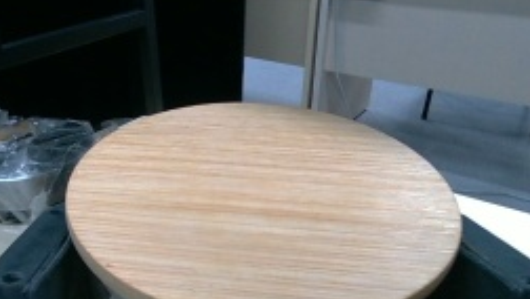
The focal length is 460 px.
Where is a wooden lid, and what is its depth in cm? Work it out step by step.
Location: (263, 222)
Endpoints: (69, 201), (458, 242)
Span in pixels = √((458 − 69)² + (242 − 201)²) = 391 px
Actual span ≈ 6.1 cm
Depth = focal length × actual span ÷ span in pixels = 460 × 6.1 ÷ 391 = 7.2 cm
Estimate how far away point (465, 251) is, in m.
0.075
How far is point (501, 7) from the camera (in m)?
1.215
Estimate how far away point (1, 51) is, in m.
0.238
